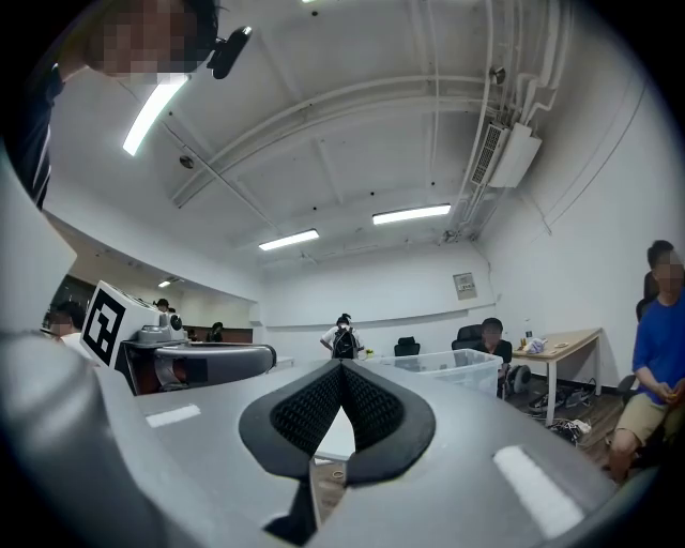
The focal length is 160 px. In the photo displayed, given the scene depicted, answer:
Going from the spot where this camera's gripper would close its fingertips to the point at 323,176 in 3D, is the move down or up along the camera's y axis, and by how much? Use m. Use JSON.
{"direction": "up", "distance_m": 1.588}

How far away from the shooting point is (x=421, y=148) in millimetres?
1781

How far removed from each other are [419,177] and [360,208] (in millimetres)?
1142

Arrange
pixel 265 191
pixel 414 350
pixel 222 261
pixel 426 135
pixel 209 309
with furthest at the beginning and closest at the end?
pixel 209 309 → pixel 222 261 → pixel 414 350 → pixel 265 191 → pixel 426 135

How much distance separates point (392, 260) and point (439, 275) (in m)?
1.081

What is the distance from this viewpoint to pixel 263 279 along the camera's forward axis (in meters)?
4.288

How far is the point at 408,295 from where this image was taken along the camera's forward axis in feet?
10.655

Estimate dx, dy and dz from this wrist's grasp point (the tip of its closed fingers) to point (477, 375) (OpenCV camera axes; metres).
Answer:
(0.490, 0.302, 0.323)

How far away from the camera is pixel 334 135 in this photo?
166.8 cm

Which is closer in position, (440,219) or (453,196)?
(453,196)

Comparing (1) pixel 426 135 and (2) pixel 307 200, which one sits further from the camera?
(2) pixel 307 200

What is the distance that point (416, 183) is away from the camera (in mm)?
2333

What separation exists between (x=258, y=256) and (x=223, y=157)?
2.765m

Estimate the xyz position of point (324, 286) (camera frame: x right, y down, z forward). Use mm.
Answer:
(-451, 230, 3838)

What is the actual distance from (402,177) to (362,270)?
6.906ft

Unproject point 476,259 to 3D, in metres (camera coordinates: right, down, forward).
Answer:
(2.948, -0.382, 2.990)

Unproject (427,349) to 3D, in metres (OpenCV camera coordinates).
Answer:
(1.672, 1.452, 2.865)

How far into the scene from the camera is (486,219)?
2499mm

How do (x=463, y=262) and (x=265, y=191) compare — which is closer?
(x=265, y=191)

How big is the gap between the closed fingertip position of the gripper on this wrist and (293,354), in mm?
4070

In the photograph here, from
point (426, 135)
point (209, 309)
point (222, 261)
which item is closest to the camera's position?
point (426, 135)

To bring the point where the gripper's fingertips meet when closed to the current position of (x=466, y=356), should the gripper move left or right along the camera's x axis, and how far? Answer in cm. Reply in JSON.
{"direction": "right", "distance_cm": 69.7}

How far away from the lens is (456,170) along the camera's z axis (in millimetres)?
2010

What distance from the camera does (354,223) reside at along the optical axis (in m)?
3.169

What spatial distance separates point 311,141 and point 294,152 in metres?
0.284

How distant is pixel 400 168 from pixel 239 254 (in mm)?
3910

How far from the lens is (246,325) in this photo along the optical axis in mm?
4092
